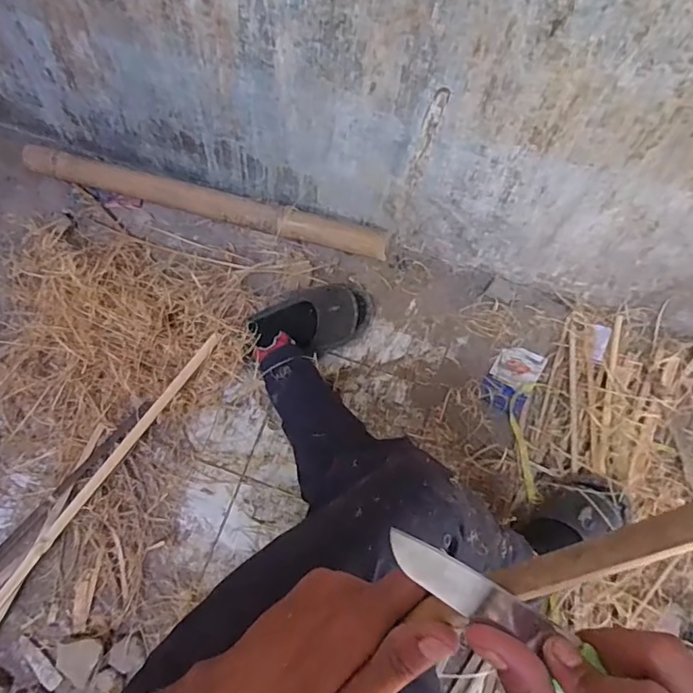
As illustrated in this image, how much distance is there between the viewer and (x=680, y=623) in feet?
3.02

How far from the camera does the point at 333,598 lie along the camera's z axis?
25.7 centimetres

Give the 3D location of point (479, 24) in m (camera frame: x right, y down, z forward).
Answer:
(0.179, -0.441, 0.772)

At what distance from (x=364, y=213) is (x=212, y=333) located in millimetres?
438

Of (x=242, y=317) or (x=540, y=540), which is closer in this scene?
(x=540, y=540)

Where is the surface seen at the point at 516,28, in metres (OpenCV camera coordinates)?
(0.226, -0.428, 0.762)

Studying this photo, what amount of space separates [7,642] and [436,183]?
45.43 inches

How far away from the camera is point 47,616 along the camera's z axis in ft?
2.79

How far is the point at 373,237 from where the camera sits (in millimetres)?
1217

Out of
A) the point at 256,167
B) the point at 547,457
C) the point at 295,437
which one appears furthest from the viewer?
the point at 256,167

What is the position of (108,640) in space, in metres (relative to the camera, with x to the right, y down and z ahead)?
(-0.409, 0.506, 0.820)

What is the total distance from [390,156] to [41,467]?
0.91 meters

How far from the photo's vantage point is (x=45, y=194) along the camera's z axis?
1.25 meters

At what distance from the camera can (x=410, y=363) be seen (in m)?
1.11

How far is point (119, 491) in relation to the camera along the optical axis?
36.73 inches

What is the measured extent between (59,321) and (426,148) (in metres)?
0.76

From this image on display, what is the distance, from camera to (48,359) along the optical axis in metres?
0.97

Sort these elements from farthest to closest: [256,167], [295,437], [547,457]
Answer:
[256,167]
[547,457]
[295,437]

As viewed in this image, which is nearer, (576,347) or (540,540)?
(540,540)

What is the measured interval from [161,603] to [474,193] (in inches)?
37.67

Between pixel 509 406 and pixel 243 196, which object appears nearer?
pixel 509 406

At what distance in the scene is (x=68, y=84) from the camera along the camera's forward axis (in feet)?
3.67

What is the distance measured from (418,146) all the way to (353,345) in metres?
0.40
